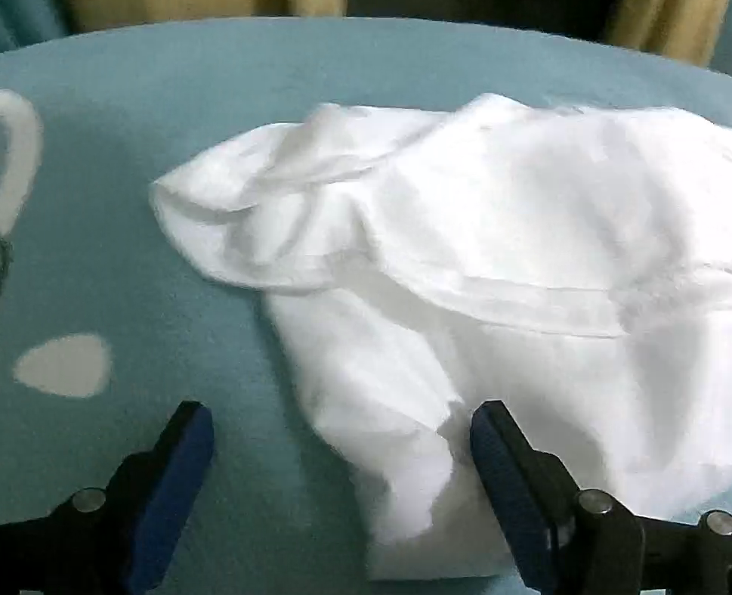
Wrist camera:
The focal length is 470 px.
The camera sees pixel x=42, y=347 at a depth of 125mm.
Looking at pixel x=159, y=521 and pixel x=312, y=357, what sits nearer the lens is pixel x=159, y=521.
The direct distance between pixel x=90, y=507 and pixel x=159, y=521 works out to 14mm.
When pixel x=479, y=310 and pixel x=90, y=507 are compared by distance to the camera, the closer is pixel x=90, y=507.
